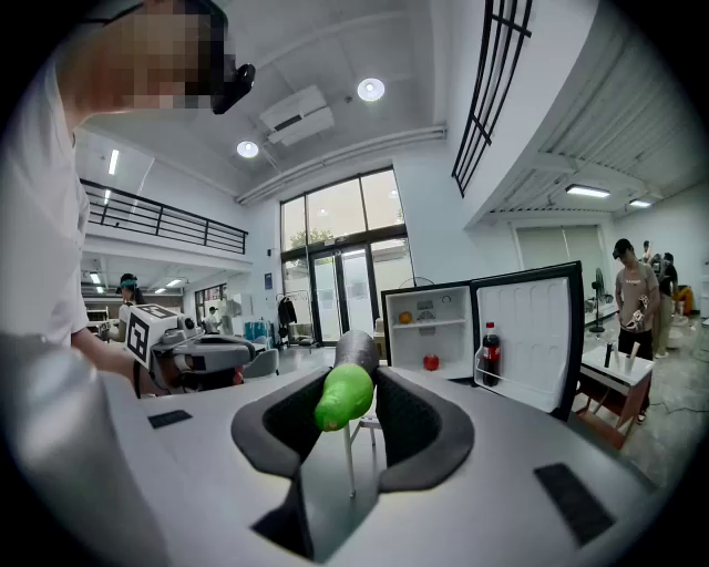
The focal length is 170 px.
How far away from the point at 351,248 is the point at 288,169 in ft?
9.18

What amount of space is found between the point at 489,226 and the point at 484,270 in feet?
3.18

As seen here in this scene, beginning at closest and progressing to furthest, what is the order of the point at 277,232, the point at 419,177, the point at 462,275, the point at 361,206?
the point at 462,275 → the point at 419,177 → the point at 361,206 → the point at 277,232

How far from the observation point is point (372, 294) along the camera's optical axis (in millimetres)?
3914

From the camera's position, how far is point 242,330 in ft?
13.14

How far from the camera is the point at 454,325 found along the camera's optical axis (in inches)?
32.56

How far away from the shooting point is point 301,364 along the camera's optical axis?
125.41 inches

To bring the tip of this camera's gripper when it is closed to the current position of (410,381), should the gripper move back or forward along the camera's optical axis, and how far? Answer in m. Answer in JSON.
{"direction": "back", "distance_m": 0.032}

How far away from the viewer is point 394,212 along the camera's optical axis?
148.04 inches

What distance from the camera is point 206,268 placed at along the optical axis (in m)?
3.75

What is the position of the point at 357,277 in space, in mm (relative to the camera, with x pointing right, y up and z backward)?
(52, 150, -4051)

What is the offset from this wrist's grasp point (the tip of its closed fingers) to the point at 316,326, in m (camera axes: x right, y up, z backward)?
(-1.011, -1.064, -4.150)

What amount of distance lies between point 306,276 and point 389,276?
85.92 inches

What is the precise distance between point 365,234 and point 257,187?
353.9cm

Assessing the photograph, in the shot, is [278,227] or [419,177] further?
[278,227]

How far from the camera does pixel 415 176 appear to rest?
3392mm

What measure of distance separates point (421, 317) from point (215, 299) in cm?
626.2

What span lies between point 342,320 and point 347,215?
2686 millimetres

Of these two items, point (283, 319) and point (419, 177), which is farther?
point (283, 319)

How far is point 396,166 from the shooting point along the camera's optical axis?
11.685 feet

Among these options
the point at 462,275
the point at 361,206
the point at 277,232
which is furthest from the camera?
the point at 277,232

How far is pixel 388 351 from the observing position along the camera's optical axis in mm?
754

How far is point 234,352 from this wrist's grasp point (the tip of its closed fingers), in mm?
154

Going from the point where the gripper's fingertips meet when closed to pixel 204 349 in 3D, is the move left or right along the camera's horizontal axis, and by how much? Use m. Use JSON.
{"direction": "left", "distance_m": 0.170}

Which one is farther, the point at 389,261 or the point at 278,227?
the point at 278,227

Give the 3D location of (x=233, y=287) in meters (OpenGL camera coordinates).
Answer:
(-3.962, -0.123, -4.750)

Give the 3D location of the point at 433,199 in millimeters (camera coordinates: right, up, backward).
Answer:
(1722, 1838, -3255)
